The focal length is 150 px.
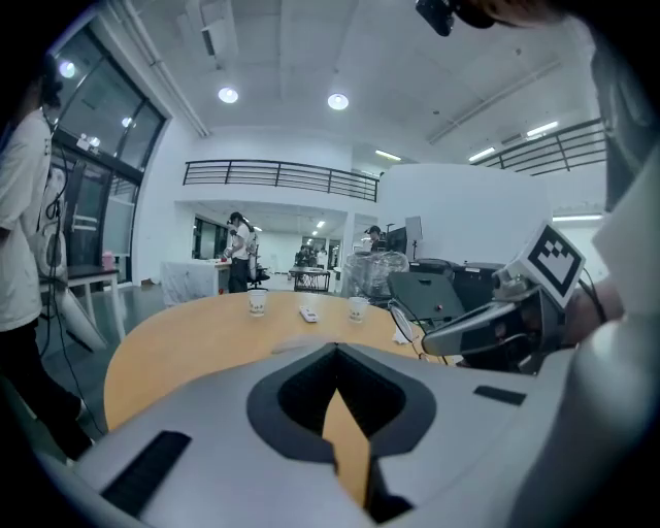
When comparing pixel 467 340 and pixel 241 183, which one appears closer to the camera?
pixel 467 340

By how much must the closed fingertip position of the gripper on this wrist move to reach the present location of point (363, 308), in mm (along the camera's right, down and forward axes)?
(114, 121, 477)

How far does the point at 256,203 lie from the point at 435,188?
410.6 cm

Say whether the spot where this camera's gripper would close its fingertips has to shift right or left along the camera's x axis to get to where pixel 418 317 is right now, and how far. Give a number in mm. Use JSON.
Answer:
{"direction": "right", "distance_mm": 433}

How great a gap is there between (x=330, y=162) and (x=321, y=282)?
11.011ft

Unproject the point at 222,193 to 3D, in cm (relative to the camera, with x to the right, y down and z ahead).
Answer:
(-296.3, -191.3, 348.0)

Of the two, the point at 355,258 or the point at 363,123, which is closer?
the point at 355,258

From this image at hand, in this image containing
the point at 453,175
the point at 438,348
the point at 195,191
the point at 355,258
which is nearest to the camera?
the point at 438,348

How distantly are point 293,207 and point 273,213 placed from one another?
84.1cm

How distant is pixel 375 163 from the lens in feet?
14.92

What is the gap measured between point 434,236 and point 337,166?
332.2 centimetres

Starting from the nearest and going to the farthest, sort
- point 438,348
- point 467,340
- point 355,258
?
point 467,340 < point 438,348 < point 355,258

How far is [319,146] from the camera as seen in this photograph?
3862mm

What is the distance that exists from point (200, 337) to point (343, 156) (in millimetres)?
5042

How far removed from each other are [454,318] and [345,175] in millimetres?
4389

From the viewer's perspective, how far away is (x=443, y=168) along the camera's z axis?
198.8cm

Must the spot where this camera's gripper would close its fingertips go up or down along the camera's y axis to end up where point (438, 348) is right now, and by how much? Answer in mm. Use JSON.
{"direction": "down", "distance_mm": 34}

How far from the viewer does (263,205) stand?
3.89 metres

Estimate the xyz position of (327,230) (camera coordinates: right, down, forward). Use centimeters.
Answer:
(-16.6, -117.4, 534.0)

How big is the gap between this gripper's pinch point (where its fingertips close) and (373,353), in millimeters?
26

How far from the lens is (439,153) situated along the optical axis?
165.61 inches

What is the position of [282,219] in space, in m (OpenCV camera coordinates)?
(-1.620, -1.457, 4.799)

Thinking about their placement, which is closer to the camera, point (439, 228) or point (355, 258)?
point (355, 258)

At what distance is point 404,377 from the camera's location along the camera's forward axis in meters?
0.06

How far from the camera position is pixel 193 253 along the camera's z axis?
429.7cm

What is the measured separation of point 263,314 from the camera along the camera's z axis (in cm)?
54.6

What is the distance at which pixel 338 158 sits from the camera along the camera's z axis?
399.4 centimetres
